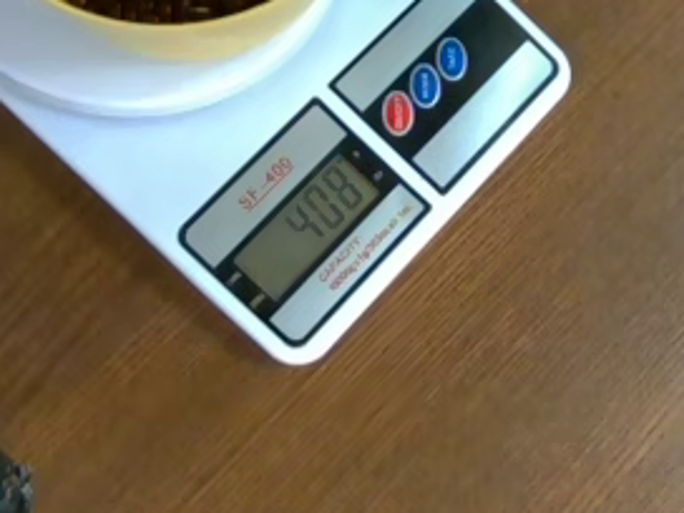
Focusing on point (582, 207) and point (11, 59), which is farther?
point (582, 207)

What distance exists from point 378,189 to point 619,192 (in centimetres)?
9.4

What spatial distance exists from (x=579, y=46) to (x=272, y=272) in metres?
0.151

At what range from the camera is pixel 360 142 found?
0.284 metres

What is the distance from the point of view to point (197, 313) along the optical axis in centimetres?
29.2

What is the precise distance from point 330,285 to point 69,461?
104mm

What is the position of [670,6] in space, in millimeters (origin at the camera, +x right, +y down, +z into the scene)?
(133, -102, 318)

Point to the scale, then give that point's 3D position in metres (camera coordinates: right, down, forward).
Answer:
(375, 157), at (0.012, -0.035, 0.284)

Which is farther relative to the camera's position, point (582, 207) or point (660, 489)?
point (582, 207)

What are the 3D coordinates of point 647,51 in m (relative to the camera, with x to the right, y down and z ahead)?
(0.122, -0.082, 0.313)

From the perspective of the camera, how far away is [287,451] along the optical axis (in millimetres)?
283

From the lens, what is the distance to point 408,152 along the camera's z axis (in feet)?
0.937

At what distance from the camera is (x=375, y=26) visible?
0.290 metres

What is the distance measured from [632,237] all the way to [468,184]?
68 millimetres

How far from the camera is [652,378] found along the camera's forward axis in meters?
0.288

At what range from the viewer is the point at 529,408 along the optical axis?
0.285m

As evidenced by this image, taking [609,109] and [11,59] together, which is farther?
[609,109]

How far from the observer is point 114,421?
285mm
